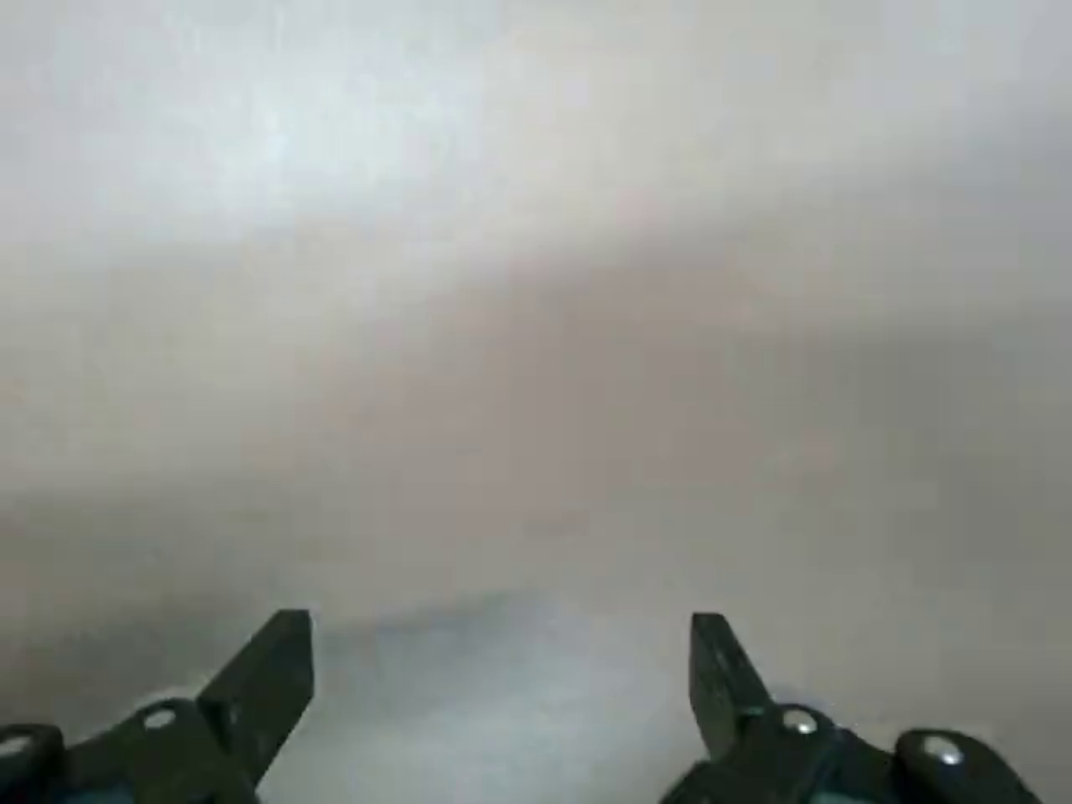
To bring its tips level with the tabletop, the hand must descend 64 mm.
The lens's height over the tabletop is 199 mm.
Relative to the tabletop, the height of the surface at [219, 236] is 0 mm.
